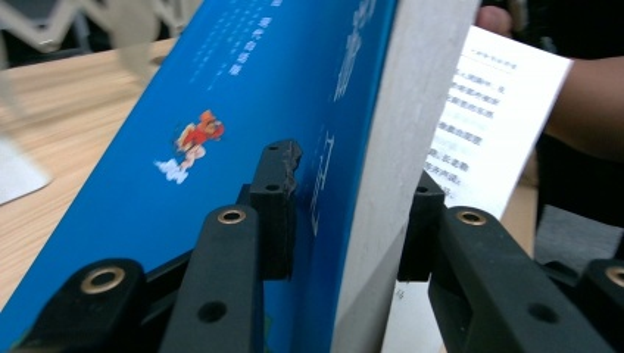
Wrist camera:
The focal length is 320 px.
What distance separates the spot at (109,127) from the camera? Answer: 0.328 metres.
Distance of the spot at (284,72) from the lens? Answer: 0.169 metres.
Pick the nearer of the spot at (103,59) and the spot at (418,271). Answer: The spot at (418,271).
